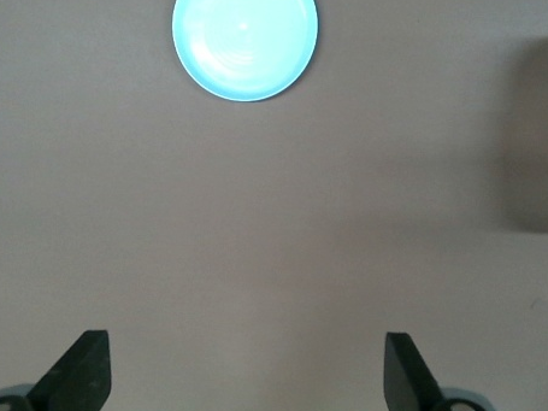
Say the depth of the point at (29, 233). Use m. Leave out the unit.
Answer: 0.681
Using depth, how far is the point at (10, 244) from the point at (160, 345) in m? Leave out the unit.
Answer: 0.267
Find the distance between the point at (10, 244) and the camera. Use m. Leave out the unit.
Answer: 0.687
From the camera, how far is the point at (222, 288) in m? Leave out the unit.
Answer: 0.683
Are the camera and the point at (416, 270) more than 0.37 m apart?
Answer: Yes.
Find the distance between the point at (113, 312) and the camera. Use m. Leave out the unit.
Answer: 0.702
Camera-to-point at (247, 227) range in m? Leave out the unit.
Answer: 0.659
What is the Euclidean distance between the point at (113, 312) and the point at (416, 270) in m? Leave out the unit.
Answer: 0.445
